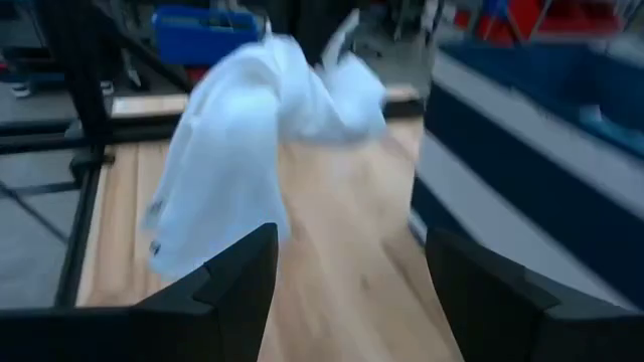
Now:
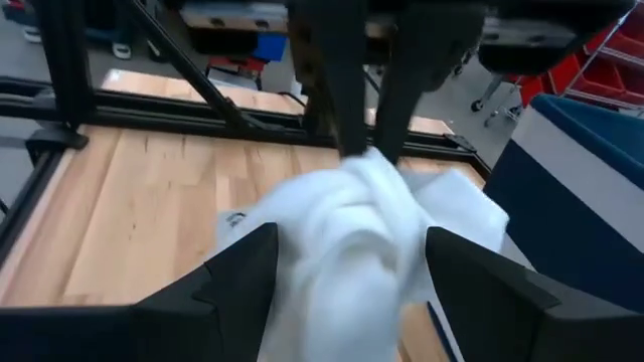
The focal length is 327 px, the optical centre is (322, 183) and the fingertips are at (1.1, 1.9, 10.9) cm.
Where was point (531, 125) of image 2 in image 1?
[443, 66]
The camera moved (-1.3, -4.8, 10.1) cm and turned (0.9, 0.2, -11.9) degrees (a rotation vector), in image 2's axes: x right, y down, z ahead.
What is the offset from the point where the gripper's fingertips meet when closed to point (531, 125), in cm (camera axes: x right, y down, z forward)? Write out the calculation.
In image 1: (443, 66)
Lens distortion: small
With the camera's turn undone = (443, 66) rotated by (-0.9, -0.2, 11.9) degrees = (462, 99)
Disparity in x = 462 − 531 = -69 px
Pixels from centre = 462 − 322 = 140 px
Depth = (focal length × move right − pixels from centre × move ahead) / disparity = (327 × (-1.3) − 140 × 10.1) / (-69) = (-425.1 − 1414) / (-69) = -1839.1 / (-69) = 26.7 cm
Right of the camera = (x − centre x) × depth / focal length = (531 − 322) × 26.7 / 327 = 17.1 cm
Down from the camera = (y − centre y) × depth / focal length = (125 − 183) × 26.7 / 327 = -4.7 cm
From the fingertips = (right, down, depth) − fingertips = (17.1, -4.7, 26.7) − (1.1, 1.9, 10.9) = (16.0, -6.6, 15.8) cm
Between the fingers? no
